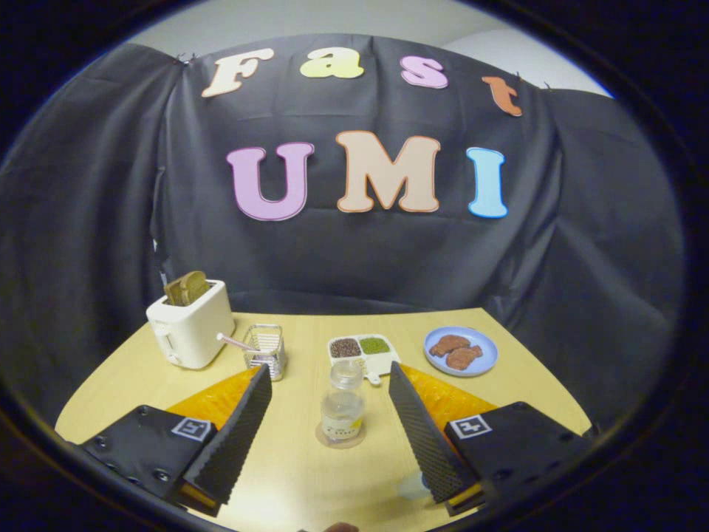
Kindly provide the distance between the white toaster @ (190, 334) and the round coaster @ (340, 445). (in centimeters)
35.1 cm
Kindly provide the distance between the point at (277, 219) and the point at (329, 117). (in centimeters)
44.1 cm
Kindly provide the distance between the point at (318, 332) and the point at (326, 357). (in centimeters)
10.7 cm
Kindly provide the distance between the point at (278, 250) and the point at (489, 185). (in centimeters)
82.0 cm
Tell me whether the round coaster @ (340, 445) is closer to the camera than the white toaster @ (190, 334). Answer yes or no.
Yes
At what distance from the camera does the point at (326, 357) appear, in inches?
19.4 in
